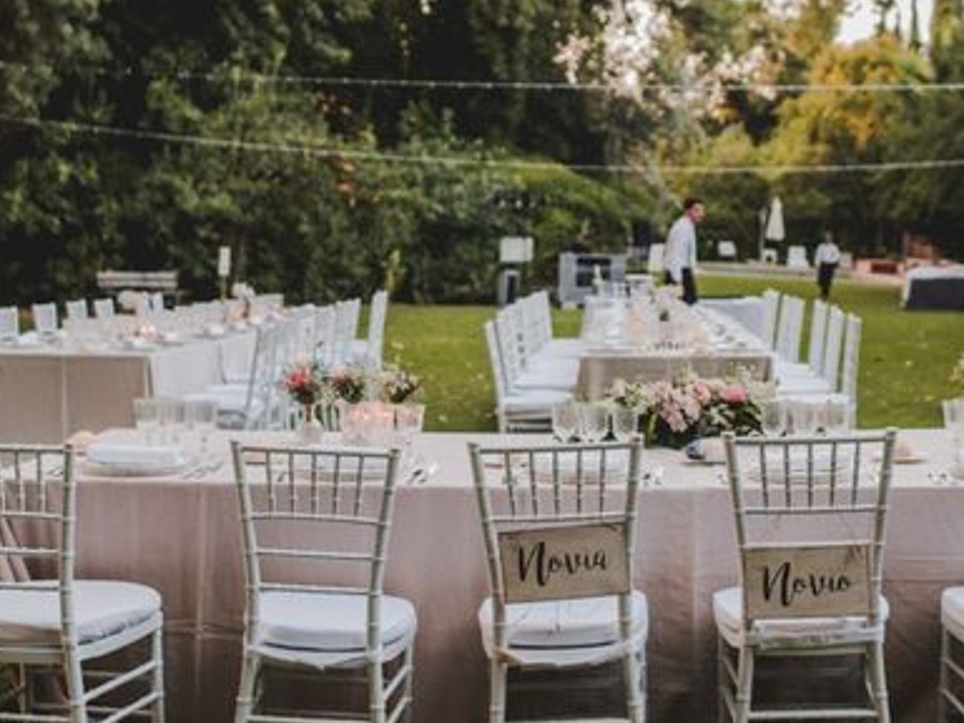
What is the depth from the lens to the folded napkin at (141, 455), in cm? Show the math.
Opposite edges: (85, 455), (184, 461)
True size across the view ≈ 29.1 cm
Size in pixels = sqrt((184 - 85)^2 + (461 - 455)^2) = 99 px
Focal length ≈ 1380 px
Distance from the camera = focal length * true size / size in pixels = 1380 * 29.1 / 99 = 405.6 cm
